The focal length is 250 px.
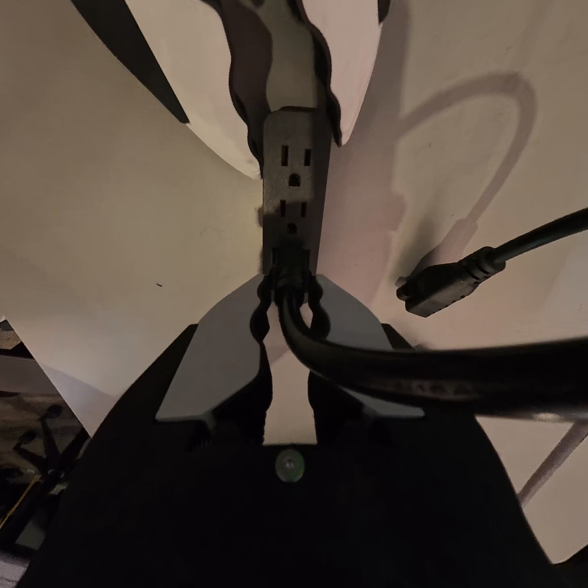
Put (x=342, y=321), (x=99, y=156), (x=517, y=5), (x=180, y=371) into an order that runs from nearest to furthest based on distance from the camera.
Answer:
(x=180, y=371) → (x=342, y=321) → (x=517, y=5) → (x=99, y=156)

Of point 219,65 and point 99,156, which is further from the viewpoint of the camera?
point 99,156

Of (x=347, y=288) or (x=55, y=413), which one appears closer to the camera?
(x=347, y=288)

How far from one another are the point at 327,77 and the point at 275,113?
0.108 ft

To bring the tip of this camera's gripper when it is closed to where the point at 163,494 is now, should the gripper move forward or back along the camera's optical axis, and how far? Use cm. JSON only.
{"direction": "back", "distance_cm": 9.9}

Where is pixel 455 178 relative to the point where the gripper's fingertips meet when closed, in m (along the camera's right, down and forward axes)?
(0.107, -0.070, 0.017)

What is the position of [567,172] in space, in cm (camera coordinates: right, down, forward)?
(17.5, -7.8, 15.8)

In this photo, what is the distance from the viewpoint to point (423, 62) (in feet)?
0.445

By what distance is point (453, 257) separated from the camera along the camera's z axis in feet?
0.617

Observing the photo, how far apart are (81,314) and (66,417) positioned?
182.4cm

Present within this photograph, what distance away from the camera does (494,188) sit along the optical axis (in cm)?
16.4

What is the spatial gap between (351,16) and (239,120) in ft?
0.183

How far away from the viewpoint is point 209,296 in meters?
0.213

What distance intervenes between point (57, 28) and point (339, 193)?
0.591 ft

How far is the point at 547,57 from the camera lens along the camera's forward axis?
0.133 metres

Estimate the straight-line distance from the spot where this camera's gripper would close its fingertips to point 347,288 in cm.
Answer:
7.4

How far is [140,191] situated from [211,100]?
103 mm

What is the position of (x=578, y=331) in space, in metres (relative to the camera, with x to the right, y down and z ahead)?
(0.248, 0.032, 0.215)

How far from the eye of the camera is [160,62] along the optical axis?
8.8 cm

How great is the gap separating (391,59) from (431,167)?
6.4 cm

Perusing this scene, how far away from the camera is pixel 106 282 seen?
8.24 inches

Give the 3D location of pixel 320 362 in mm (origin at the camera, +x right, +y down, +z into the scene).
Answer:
(7, 19, 67)

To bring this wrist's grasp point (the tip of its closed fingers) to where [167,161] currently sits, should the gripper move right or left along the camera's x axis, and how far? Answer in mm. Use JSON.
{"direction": "left", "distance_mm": 82}

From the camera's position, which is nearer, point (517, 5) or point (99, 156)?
point (517, 5)

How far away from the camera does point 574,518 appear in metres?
0.379

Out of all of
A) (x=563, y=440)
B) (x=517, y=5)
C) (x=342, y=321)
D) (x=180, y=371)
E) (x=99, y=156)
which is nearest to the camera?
(x=180, y=371)

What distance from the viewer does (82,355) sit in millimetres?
251
